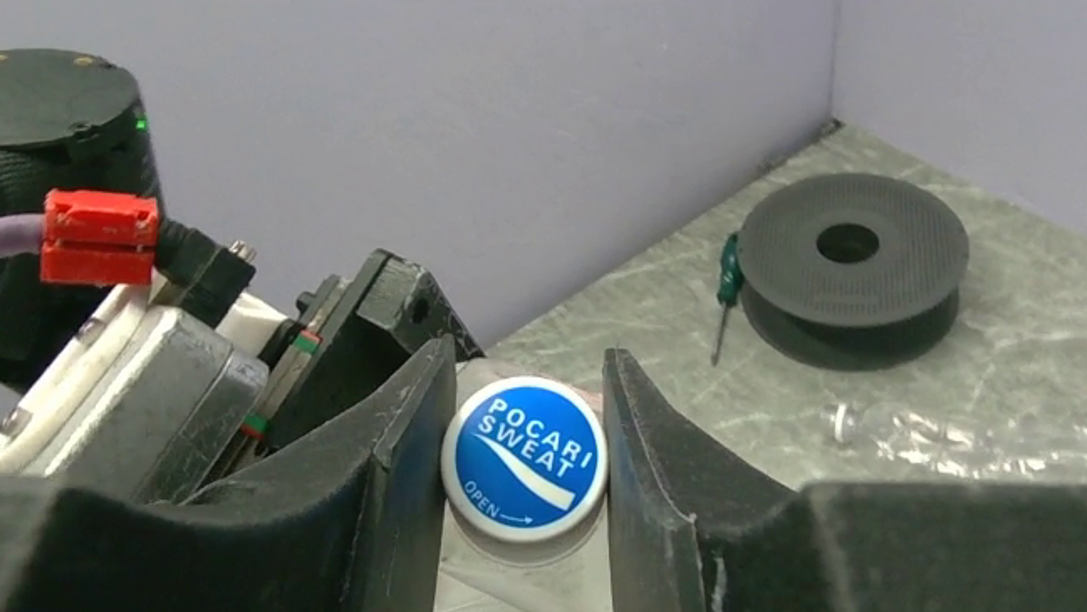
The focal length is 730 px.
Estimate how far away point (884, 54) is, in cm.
79.9
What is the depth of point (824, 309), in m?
0.620
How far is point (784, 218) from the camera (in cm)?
70.6
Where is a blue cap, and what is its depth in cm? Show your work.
Position in the image: (522, 448)
Endpoints: (524, 378), (524, 542)
Size in pixels = 542 - 378 = 164 px
Actual size ≈ 2.8 cm
Depth = focal length × actual size / size in pixels = 730 × 2.8 / 164 = 12.5 cm
